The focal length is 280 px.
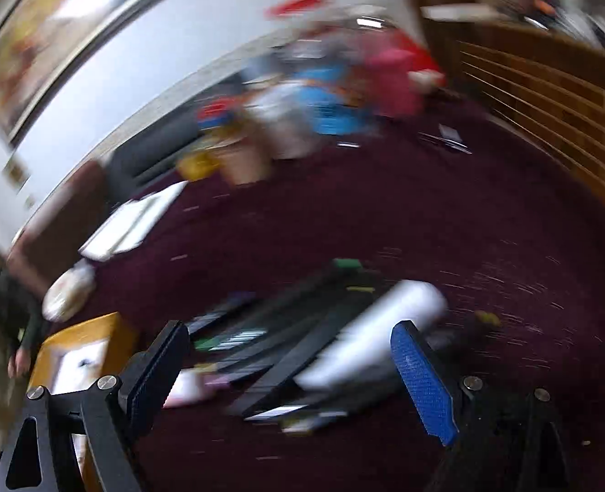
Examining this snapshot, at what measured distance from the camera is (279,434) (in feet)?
0.52

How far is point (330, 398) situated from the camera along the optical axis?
156mm

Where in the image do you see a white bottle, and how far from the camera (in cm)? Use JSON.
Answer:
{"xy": [371, 333], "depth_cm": 16.7}

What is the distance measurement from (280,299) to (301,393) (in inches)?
3.22

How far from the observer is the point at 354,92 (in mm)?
330

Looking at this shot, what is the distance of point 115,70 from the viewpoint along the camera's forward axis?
1.20 meters

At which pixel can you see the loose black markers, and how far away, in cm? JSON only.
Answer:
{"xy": [285, 337], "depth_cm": 19.9}

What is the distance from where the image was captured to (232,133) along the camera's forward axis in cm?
37.3

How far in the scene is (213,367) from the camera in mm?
199

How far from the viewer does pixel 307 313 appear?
0.682ft

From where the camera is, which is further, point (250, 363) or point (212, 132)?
point (212, 132)

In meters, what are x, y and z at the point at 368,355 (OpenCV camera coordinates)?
(0.042, 0.068, 0.163)

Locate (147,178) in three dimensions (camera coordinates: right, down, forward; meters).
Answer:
(-0.902, -0.398, 1.435)

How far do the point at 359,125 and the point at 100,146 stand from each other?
195.2 centimetres

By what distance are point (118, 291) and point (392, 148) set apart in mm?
461

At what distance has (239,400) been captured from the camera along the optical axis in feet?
0.57

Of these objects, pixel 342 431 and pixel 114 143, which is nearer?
pixel 342 431

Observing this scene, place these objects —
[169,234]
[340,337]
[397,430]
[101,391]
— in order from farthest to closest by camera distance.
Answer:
[169,234] → [340,337] → [397,430] → [101,391]

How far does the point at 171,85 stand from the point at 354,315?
1.77m
